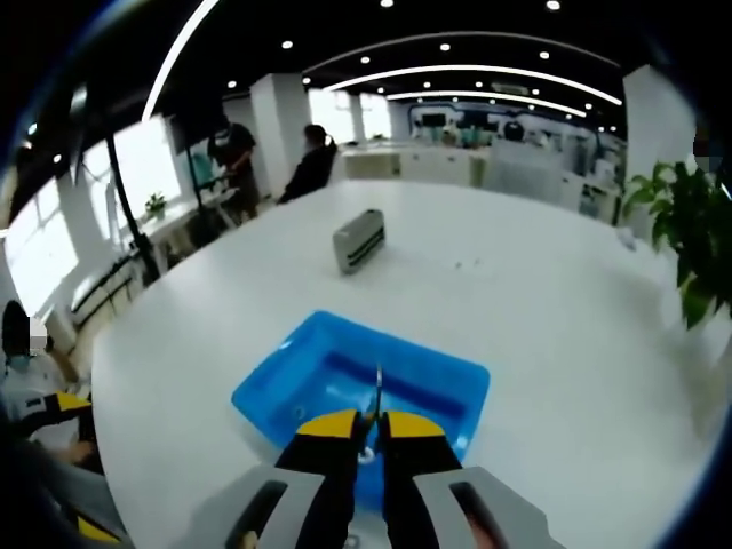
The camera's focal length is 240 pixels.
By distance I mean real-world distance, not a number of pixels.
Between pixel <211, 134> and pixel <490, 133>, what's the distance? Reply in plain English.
The actual distance between pixel <211, 134> and pixel <490, 133> is close to 190.4 in.
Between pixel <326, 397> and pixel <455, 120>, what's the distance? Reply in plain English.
The actual distance between pixel <326, 397> and pixel <455, 120> is close to 216.5 in.
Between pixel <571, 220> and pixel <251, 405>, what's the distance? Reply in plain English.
The actual distance between pixel <571, 220> and pixel <251, 405> is close to 33.2 in.
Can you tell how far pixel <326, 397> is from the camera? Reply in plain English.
Seen from the camera, pixel <326, 397> lies at a depth of 8.3 in.
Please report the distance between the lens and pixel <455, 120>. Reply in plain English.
The depth of pixel <455, 120> is 152.8 in.
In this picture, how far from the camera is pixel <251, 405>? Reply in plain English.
From the viewpoint of this photo, pixel <251, 405> is 6.5 in away.
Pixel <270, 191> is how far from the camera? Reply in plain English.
Judging by eye, pixel <270, 191> is 148.1 in from the camera.
